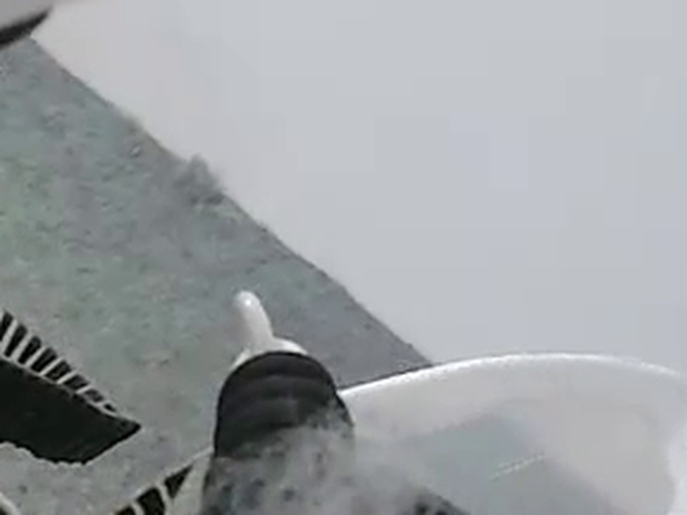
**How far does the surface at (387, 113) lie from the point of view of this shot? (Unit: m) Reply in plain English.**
Seen from the camera, the surface at (387, 113) lies at a depth of 0.556 m.

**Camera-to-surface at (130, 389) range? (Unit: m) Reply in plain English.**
From the viewpoint of this photo, the surface at (130, 389) is 0.464 m away.

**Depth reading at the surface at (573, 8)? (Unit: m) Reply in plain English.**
The range from the camera to the surface at (573, 8) is 0.488 m.

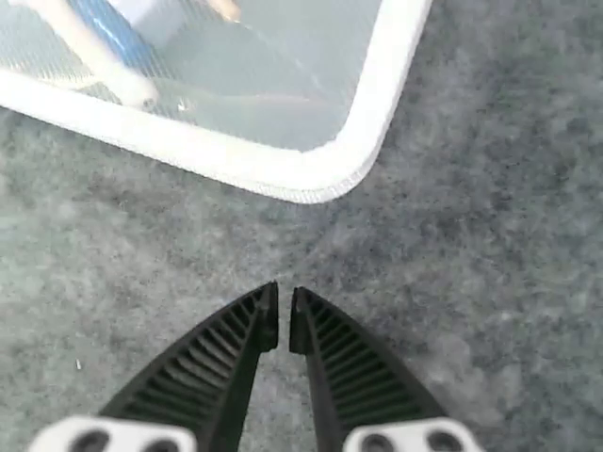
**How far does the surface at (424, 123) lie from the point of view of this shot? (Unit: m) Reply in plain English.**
Seen from the camera, the surface at (424, 123) lies at a depth of 0.167 m.

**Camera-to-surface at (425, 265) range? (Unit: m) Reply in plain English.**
From the viewpoint of this photo, the surface at (425, 265) is 0.160 m away.

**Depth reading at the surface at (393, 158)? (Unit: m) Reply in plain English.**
The range from the camera to the surface at (393, 158) is 0.167 m.

